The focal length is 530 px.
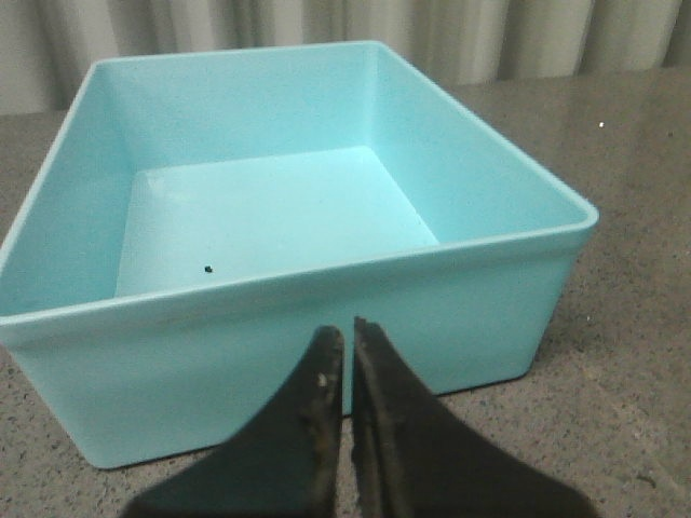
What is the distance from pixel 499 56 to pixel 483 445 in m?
0.684

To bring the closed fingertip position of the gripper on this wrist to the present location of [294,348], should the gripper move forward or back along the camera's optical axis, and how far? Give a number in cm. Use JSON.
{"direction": "forward", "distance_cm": 10.0}

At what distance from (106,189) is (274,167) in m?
0.148

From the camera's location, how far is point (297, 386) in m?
0.083

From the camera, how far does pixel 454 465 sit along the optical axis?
0.205 feet

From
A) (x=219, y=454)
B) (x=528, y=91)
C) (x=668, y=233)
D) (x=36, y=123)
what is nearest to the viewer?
(x=219, y=454)

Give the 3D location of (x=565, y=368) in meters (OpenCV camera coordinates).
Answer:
(0.118, 0.071, 0.289)

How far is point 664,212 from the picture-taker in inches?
16.45

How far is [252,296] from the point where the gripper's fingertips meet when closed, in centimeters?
8.5

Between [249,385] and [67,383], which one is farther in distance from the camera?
[249,385]

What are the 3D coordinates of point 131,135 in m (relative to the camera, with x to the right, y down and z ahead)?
(-0.173, -0.082, 0.431)

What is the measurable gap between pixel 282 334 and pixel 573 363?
0.567 ft

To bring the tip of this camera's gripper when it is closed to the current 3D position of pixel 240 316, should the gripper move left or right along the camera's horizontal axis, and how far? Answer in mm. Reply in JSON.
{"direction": "left", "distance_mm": 39}

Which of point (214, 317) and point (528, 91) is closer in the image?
point (214, 317)

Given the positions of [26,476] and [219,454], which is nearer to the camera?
[219,454]

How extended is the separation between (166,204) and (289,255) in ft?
0.390

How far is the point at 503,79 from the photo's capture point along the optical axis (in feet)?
2.327

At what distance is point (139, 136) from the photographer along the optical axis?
434mm

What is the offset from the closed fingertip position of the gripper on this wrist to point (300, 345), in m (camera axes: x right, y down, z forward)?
(-0.018, 0.011, 0.100)

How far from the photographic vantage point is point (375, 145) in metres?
0.485

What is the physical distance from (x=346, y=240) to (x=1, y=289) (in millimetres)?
222

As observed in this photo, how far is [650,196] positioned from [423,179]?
0.198 m

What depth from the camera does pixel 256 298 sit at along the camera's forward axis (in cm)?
19.5

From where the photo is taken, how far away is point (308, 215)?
0.404 metres

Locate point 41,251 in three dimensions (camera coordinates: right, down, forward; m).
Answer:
(-0.132, 0.006, 0.233)

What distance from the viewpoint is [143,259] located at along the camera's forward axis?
359mm

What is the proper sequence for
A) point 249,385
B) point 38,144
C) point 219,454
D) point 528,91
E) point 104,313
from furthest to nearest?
point 528,91, point 38,144, point 249,385, point 104,313, point 219,454
